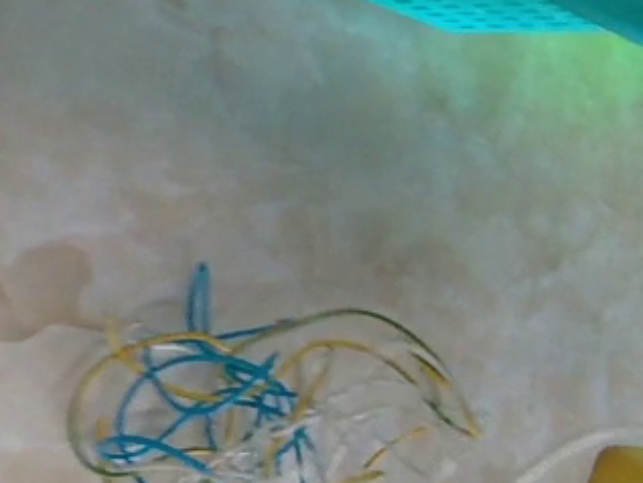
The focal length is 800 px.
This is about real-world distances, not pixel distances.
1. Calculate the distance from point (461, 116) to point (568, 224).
about 106 mm
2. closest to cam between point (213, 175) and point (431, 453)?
point (213, 175)
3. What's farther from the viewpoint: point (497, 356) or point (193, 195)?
point (497, 356)
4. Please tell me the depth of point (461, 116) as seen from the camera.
about 383 mm
